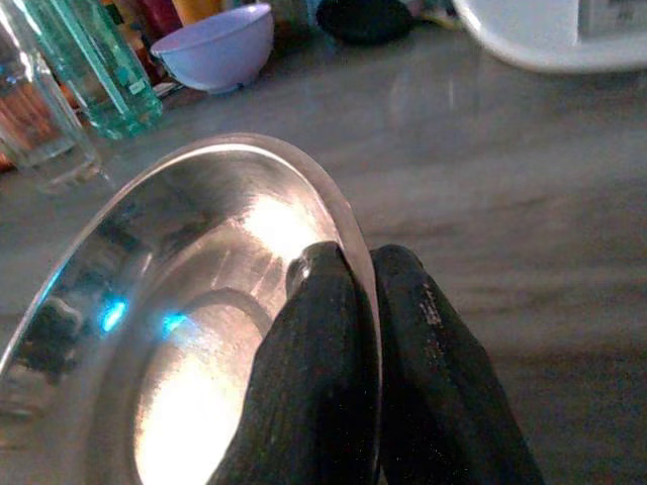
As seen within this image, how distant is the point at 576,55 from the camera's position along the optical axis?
0.206 meters

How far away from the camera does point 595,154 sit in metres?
0.178

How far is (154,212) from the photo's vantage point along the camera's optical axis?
16.8 cm

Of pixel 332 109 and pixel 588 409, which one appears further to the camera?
pixel 332 109

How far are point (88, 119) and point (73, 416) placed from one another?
321 millimetres

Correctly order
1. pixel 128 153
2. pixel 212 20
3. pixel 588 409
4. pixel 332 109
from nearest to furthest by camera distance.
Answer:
pixel 588 409, pixel 332 109, pixel 128 153, pixel 212 20

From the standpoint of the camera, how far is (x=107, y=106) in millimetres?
391

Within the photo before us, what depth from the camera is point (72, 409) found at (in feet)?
0.521

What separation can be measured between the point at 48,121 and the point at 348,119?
0.848 ft

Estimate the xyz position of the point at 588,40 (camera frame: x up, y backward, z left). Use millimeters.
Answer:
(98, -203, -132)

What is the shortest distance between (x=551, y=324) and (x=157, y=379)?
0.137 meters

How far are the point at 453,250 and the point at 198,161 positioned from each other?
4.00 inches

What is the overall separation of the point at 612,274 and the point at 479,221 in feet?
0.163

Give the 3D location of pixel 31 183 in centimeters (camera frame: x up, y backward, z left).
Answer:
(4.9, -35.6, 25.1)

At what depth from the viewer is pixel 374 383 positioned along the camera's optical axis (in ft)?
0.221

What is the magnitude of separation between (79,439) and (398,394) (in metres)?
0.143

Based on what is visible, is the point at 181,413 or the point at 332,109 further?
the point at 332,109

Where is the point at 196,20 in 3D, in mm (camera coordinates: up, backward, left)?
(249, -466, 143)

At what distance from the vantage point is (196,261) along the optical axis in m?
0.171

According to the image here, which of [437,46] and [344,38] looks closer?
[437,46]

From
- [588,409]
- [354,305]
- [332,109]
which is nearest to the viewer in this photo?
[354,305]

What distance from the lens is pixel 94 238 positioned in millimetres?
169

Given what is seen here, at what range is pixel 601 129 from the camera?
190 mm
